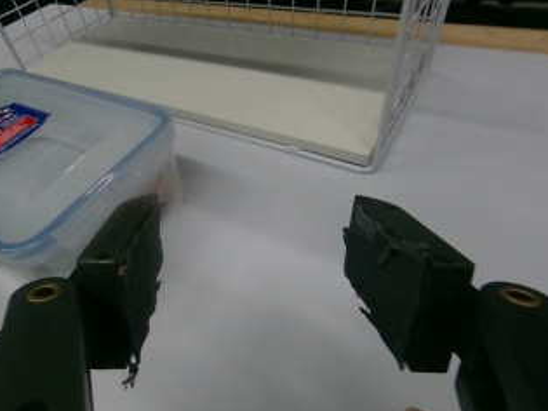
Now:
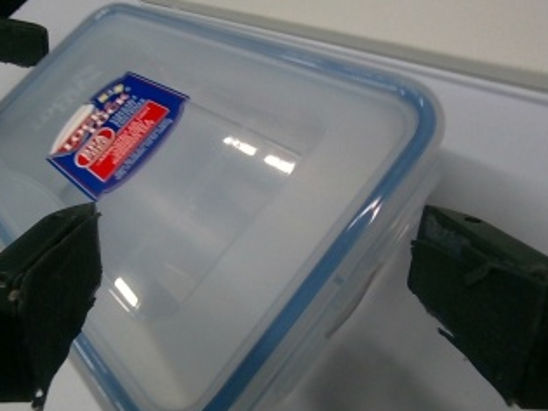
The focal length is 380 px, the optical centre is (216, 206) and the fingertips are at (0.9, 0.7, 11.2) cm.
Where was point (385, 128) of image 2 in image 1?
[147, 124]
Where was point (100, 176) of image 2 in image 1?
out of view
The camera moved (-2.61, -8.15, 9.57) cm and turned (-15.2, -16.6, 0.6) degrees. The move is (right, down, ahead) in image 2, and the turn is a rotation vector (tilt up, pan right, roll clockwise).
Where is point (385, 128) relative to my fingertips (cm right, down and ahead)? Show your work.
Same point in image 1: (147, 124)
Lens distortion: small
Corrected for the turn = (147, 124) rotated by (15.2, 16.6, -0.6) degrees = (256, 10)
Parallax in x = 256 - 385 = -129 px
Pixels from centre = 256 - 216 = 40 px
Depth = (focal length * move right - pixels from centre * move ahead) / parallax = (380 * (-2.61) - 40 * 9.57) / (-129) = (-991.8 - 382.8) / (-129) = -1374.6 / (-129) = 10.7 cm
Right of the camera = (x - centre x) * depth / focal length = (385 - 216) * 10.7 / 380 = 4.8 cm
Down from the camera = (y - centre y) * depth / focal length = (128 - 206) * 10.7 / 380 = -2.2 cm
From the fingertips = (right, down, depth) - fingertips = (4.8, -2.2, 10.7) - (0.9, 0.7, 11.2) = (3.9, -2.9, -0.5) cm
Would the fingertips close on that exact spot? no
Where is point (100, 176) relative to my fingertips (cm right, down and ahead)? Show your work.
Same point in image 1: out of view, so can't triangulate
Estimated depth: about 13.7 cm
Right of the camera = (x - centre x) * depth / focal length = (100 - 216) * 13.7 / 380 = -4.2 cm
Down from the camera = (y - centre y) * depth / focal length = (176 - 206) * 13.7 / 380 = -1.1 cm
From the fingertips = (right, down, depth) - fingertips = (-4.2, -1.1, 13.7) - (0.9, 0.7, 11.2) = (-5.1, -1.8, 2.5) cm
Would the fingertips close on that exact spot? no
